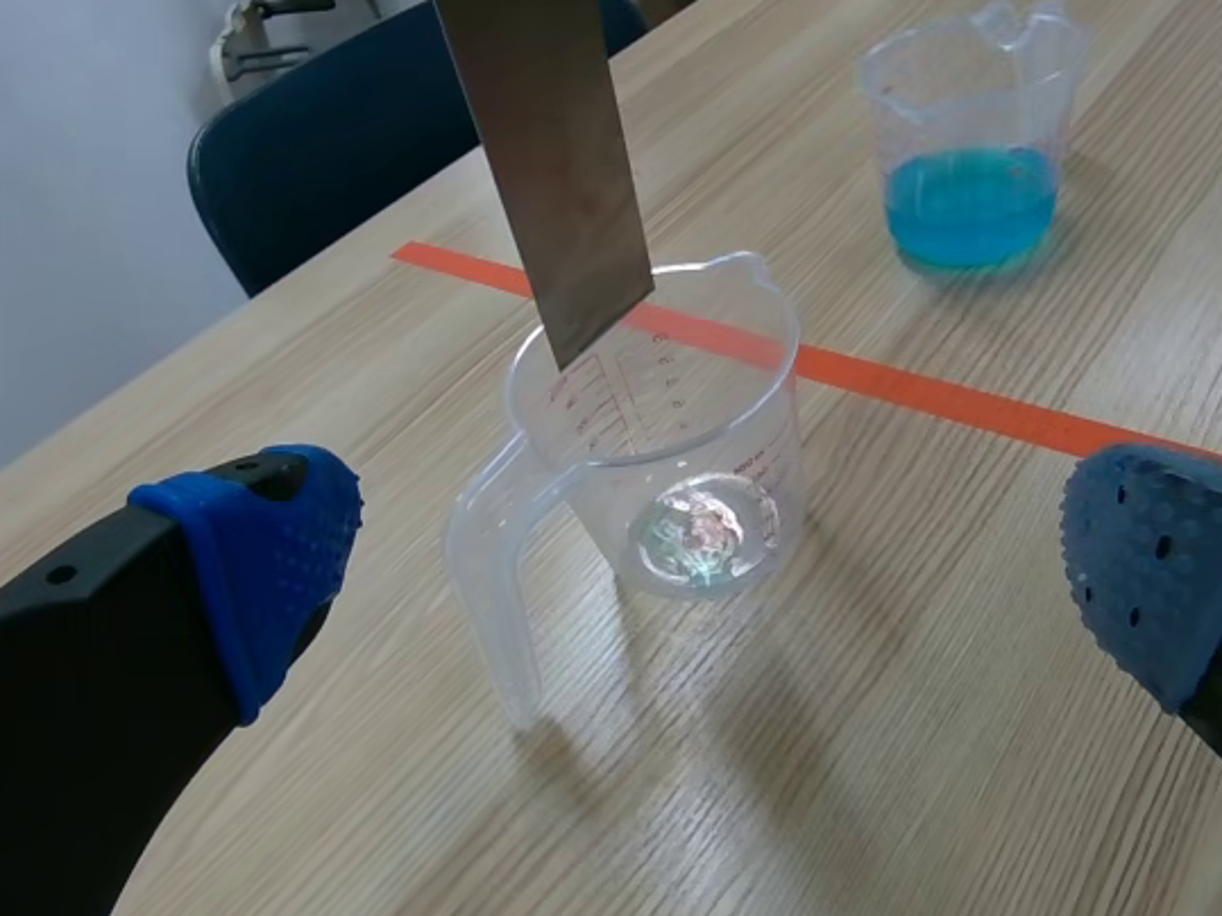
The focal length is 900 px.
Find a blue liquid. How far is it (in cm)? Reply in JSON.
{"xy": [964, 207], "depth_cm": 38.5}
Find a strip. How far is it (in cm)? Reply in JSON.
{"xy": [1014, 418], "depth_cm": 33.5}
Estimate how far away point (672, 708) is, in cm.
28.4
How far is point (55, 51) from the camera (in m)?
1.694
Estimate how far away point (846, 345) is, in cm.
39.3
